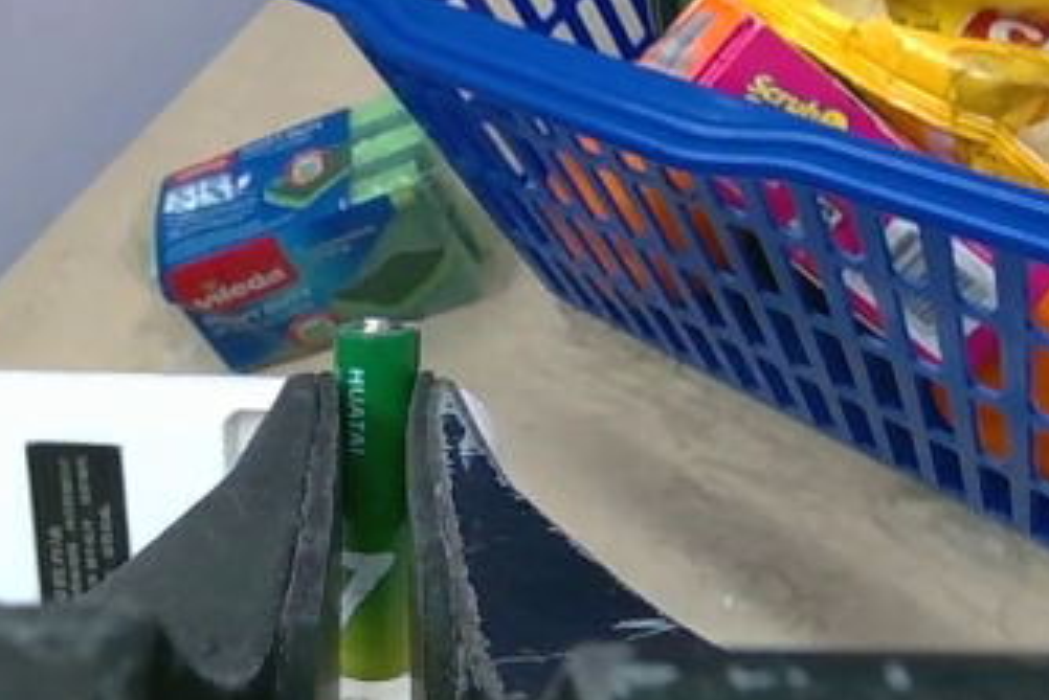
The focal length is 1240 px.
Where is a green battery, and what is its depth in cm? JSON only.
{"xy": [375, 350], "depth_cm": 13.8}
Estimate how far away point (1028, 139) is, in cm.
34.2
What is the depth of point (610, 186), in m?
0.358
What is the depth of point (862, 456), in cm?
41.2
